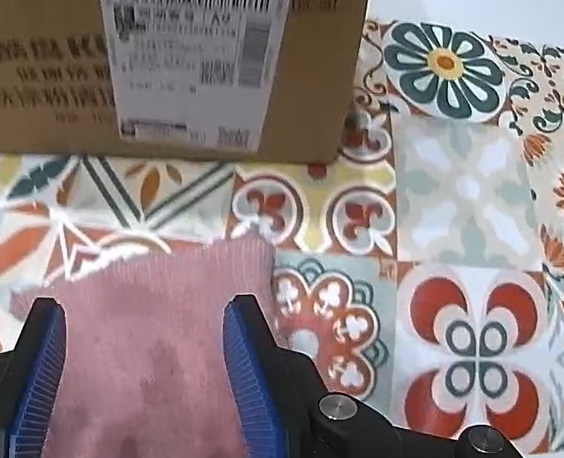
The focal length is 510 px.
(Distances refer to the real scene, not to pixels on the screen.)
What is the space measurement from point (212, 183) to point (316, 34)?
0.111m

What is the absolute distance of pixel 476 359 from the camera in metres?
0.243

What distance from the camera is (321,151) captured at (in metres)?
0.275

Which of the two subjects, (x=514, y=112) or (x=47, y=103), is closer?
(x=47, y=103)

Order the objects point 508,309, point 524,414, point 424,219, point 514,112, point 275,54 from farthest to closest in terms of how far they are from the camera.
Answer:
point 514,112, point 424,219, point 508,309, point 524,414, point 275,54

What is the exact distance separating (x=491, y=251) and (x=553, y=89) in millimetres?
154

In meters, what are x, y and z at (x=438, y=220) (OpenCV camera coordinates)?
(0.088, -0.003, 0.278)

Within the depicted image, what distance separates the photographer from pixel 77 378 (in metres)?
0.205

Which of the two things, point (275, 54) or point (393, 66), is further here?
point (393, 66)

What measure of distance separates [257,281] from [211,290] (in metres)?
0.021

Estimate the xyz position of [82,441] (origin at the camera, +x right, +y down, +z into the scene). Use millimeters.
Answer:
(-77, 91, 189)

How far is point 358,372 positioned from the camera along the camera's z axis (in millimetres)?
237

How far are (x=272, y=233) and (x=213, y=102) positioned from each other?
0.074 metres

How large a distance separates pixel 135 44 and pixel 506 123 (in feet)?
0.794

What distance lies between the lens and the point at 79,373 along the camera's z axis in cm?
20.6

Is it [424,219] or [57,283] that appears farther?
[424,219]

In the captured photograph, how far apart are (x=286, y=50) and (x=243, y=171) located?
0.092m

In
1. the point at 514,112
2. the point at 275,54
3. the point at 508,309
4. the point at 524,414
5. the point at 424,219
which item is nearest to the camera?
the point at 275,54

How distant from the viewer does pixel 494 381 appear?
23.8 cm

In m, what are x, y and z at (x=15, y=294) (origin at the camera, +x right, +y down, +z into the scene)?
(-0.132, 0.036, 0.232)

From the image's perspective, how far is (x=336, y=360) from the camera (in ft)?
0.782

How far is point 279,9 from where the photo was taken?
0.187 metres

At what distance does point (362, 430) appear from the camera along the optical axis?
0.081m
